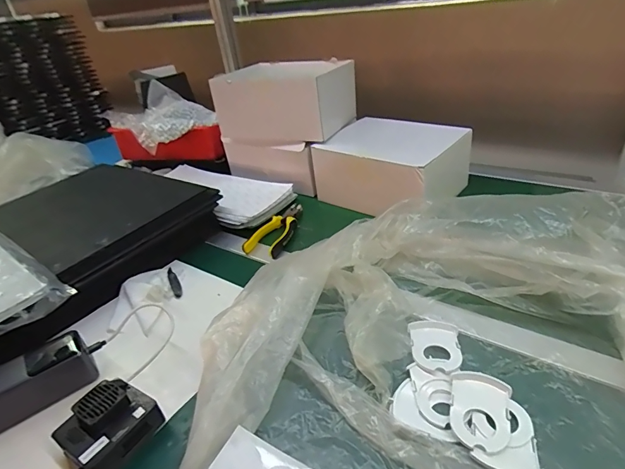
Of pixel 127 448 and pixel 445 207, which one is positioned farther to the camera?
pixel 445 207

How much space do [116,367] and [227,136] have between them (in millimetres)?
526

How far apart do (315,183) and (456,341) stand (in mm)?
450

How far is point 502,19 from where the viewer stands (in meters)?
1.419

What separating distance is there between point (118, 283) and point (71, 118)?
39.83 inches

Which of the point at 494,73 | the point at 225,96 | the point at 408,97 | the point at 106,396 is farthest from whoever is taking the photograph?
the point at 408,97

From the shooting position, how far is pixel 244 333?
1.456ft

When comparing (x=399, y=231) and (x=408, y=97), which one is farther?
(x=408, y=97)

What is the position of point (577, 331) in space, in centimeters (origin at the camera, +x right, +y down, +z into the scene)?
(31.3, 11.4, 44.9)

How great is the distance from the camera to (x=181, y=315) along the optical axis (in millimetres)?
575

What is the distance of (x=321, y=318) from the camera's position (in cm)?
52.1

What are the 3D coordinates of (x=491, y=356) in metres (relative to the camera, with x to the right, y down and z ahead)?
(0.203, 0.138, 0.434)

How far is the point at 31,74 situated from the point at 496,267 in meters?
1.511

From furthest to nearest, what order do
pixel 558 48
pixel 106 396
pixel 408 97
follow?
pixel 408 97 → pixel 558 48 → pixel 106 396

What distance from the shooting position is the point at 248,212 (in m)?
0.724

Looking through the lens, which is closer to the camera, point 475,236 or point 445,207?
point 475,236

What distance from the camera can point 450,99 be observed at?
1704 mm

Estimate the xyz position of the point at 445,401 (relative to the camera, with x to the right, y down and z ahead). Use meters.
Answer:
(0.136, 0.170, 0.394)

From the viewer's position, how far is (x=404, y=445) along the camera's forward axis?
1.191 feet

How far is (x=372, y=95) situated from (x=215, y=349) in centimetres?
174.7

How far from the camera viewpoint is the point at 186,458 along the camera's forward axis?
359 mm

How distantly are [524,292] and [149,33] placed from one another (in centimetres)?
214.9

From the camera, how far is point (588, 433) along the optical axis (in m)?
0.353
